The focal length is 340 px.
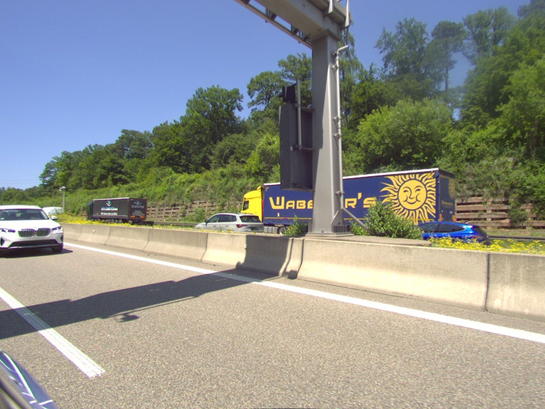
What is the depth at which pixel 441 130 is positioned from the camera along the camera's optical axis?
28.3 metres

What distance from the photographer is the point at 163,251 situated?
11036 millimetres

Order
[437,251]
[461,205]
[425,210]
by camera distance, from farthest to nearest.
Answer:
1. [425,210]
2. [461,205]
3. [437,251]

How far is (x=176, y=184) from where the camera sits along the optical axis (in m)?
57.5

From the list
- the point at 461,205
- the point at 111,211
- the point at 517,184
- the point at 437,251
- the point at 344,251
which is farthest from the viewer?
the point at 111,211

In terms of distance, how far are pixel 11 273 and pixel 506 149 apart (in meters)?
29.6

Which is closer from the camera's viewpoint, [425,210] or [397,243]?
[397,243]

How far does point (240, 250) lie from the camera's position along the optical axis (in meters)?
8.66

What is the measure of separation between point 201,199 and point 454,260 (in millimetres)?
47763

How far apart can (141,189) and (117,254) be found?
60961 mm

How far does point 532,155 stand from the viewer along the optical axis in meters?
23.4

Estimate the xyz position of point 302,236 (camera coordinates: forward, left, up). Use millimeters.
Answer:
(7834, -705, -716)

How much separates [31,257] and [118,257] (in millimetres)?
2892

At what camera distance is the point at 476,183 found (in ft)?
56.8

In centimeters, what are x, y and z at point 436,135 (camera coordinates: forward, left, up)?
(2830, -1398, 571)

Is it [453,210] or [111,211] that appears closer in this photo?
[453,210]

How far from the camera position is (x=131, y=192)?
69.4 m

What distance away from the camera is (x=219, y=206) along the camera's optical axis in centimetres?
4722

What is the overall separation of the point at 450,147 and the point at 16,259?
30.1m

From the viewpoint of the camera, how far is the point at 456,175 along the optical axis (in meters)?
16.5

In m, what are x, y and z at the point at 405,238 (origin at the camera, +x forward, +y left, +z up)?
(7.44, -2.96, -0.73)

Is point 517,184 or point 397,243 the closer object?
point 397,243

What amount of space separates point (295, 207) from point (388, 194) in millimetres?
16791
